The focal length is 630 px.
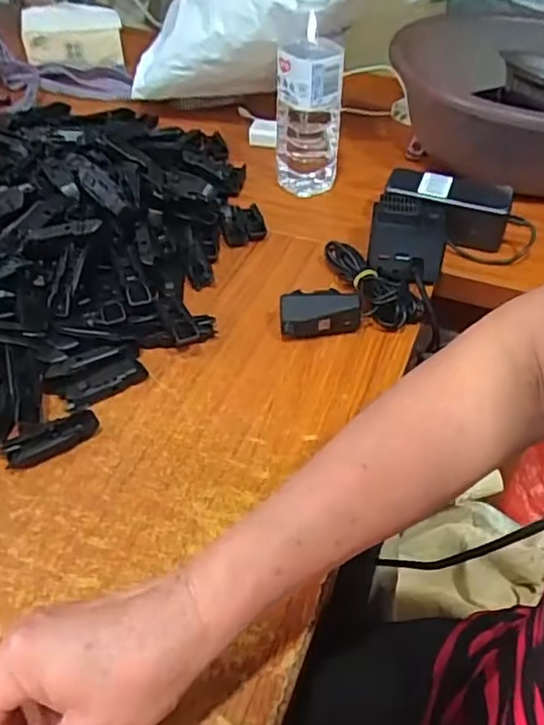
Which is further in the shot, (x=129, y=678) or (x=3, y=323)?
(x=3, y=323)

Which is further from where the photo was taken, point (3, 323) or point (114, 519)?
point (3, 323)

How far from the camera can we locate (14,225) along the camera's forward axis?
562 millimetres

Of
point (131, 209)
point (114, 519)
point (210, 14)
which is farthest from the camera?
point (210, 14)

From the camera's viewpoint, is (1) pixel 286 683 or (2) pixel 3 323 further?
(2) pixel 3 323

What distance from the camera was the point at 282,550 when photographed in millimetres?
299

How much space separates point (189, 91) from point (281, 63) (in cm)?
23.0

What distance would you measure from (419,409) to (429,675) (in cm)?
23.3

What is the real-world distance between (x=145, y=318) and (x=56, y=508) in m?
0.181

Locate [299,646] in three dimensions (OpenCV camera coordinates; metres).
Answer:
(0.016, 0.166, 0.363)

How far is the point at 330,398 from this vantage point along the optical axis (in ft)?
1.649

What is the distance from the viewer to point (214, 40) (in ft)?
2.455

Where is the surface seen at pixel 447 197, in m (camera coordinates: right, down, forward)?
(0.178, -0.167, 0.636)

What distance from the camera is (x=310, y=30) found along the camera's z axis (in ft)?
2.135

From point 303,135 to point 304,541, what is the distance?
505 millimetres

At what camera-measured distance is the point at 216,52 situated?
0.746m

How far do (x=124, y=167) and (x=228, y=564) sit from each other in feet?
1.646

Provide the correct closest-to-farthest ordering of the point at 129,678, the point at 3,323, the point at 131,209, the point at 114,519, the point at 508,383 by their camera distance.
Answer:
the point at 129,678, the point at 508,383, the point at 114,519, the point at 3,323, the point at 131,209

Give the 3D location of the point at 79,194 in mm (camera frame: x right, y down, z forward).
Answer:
(-179, -157, 615)

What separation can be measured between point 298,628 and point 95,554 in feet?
0.452

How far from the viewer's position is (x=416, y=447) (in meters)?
0.320

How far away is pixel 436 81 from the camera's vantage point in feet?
3.869

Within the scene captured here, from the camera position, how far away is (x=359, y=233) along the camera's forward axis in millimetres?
677
